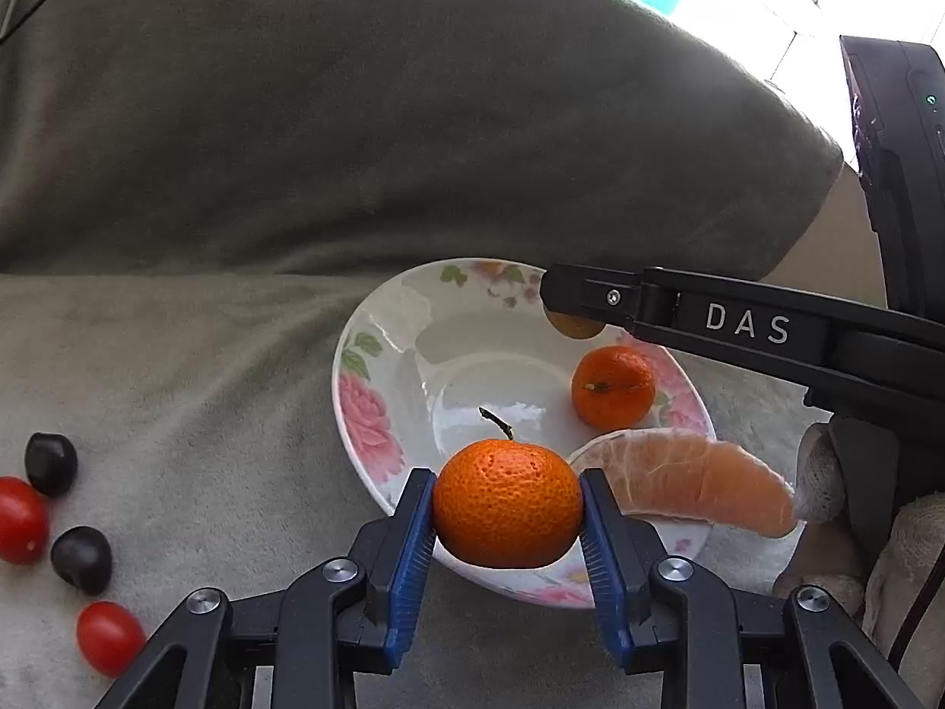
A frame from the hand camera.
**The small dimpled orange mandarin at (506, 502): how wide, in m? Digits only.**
0.035

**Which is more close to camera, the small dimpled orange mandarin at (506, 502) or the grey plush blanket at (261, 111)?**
small dimpled orange mandarin

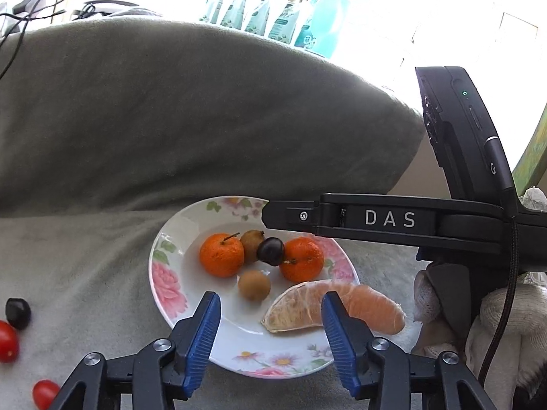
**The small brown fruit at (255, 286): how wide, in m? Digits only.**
0.026

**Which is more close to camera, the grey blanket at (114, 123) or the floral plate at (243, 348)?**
floral plate

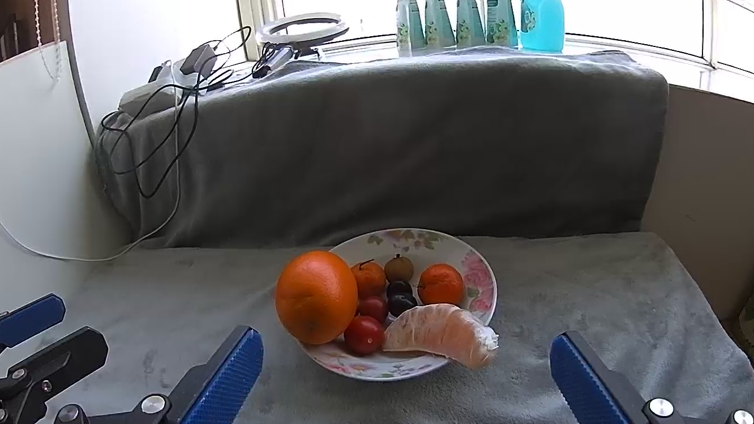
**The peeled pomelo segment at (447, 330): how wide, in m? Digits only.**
0.037

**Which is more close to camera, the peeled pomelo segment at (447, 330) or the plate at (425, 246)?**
peeled pomelo segment

